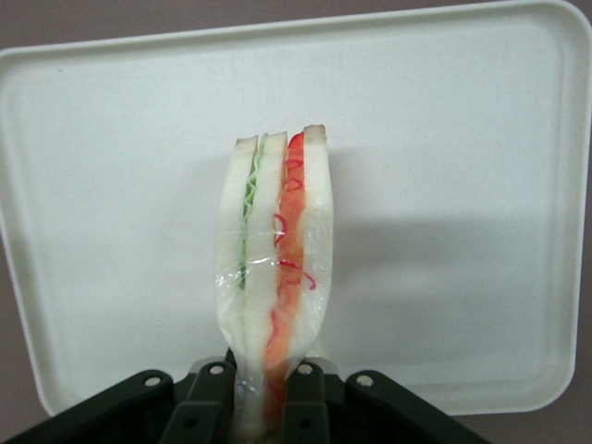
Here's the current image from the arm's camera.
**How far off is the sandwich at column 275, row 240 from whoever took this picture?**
5.4 inches

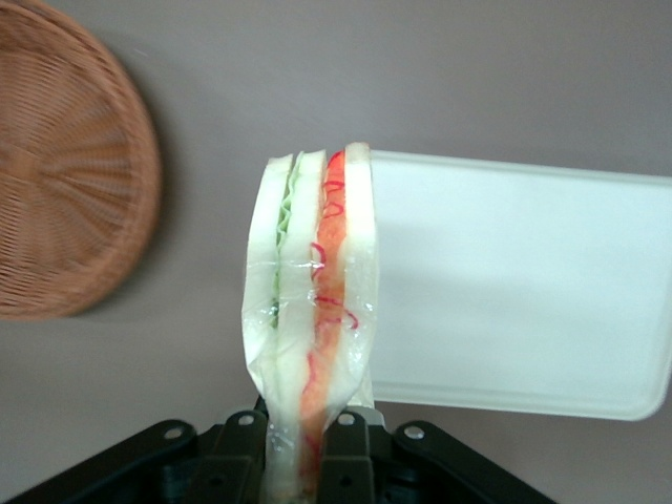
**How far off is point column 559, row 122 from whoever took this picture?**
15.9 inches

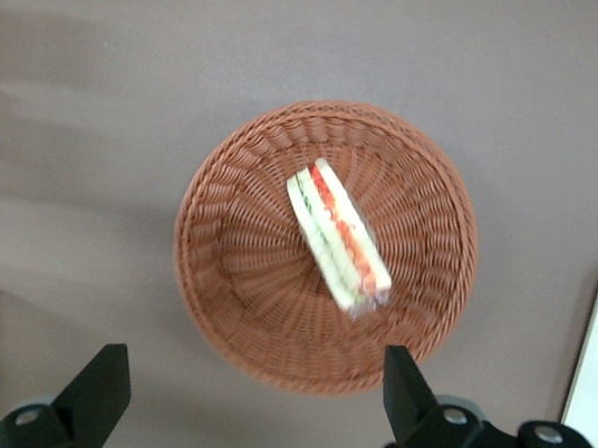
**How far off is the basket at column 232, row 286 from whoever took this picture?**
18.5 inches

